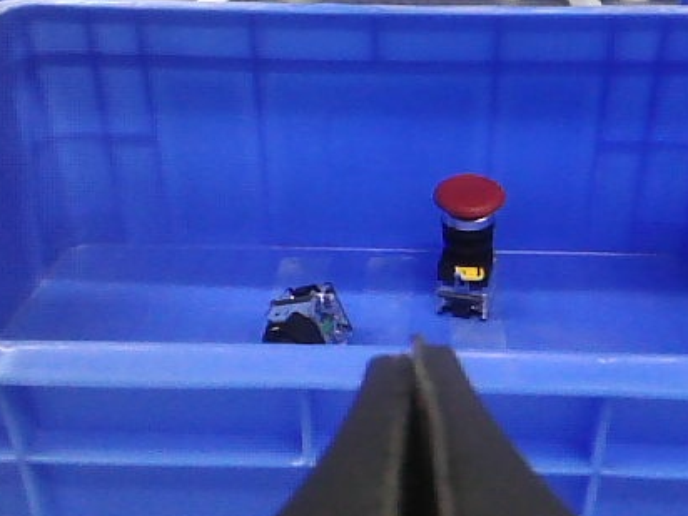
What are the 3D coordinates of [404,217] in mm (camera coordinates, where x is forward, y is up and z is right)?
(495, 24, 37)

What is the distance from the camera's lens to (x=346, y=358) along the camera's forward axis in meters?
0.18

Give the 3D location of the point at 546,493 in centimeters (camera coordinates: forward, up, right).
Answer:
(7.9, -2.2, 1.9)

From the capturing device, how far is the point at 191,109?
473 mm

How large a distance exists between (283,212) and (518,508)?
433 millimetres

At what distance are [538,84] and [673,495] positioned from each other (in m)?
0.29

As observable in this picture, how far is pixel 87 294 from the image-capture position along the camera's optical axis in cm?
48.5

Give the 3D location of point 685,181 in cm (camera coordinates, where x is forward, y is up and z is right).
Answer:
(46.1, 4.4, 19.8)

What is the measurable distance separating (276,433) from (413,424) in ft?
0.35

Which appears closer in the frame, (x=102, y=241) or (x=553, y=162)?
(x=553, y=162)

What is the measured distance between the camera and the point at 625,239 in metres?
0.48

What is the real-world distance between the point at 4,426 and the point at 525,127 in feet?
1.09

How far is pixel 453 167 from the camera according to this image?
1.555 ft

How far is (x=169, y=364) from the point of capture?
186 mm

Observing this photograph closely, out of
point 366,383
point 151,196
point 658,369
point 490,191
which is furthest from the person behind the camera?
point 151,196

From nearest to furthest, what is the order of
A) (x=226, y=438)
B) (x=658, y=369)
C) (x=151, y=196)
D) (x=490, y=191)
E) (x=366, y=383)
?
(x=366, y=383)
(x=658, y=369)
(x=226, y=438)
(x=490, y=191)
(x=151, y=196)

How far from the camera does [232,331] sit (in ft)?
1.49

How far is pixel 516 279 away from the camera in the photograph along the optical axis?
476mm

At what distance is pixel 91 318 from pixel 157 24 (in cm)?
16.5

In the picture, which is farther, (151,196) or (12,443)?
(151,196)

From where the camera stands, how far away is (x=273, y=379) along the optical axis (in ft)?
0.59

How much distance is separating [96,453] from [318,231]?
314 millimetres

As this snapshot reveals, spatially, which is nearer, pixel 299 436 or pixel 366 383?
pixel 366 383
